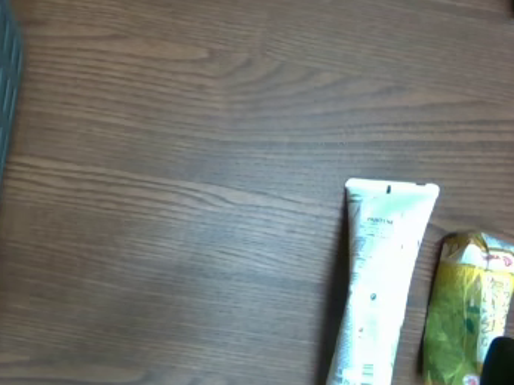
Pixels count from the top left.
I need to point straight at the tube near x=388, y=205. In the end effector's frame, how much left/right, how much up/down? Right 139 mm, down 112 mm.
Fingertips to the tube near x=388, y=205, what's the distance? 336 mm.
